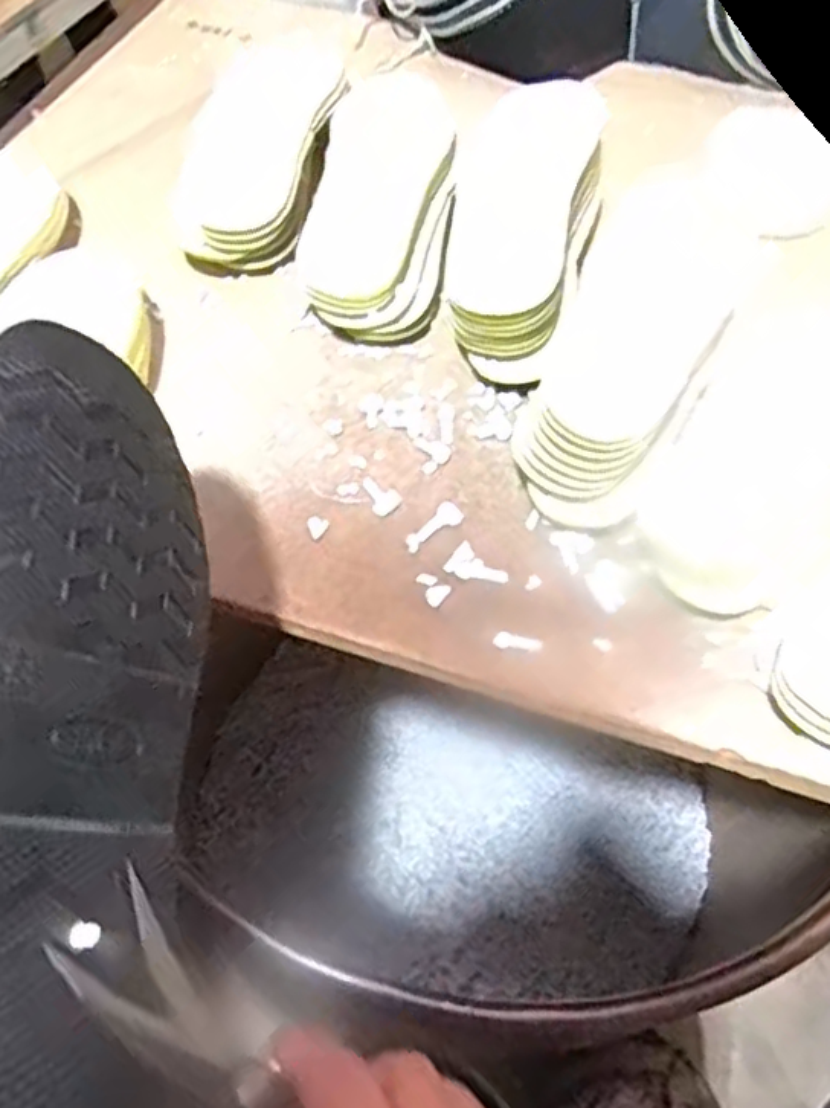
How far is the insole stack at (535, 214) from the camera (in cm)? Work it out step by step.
Opposite edges: (545, 82), (501, 386)
True size ≈ 19.5 cm
Size in the image = sqrt((545 - 501)^2 + (386 - 82)^2) = 307 px
Focal length ≈ 860 px
Distance = focal length * true size / size in the image = 860 * 19.5 / 307 = 54.6 cm
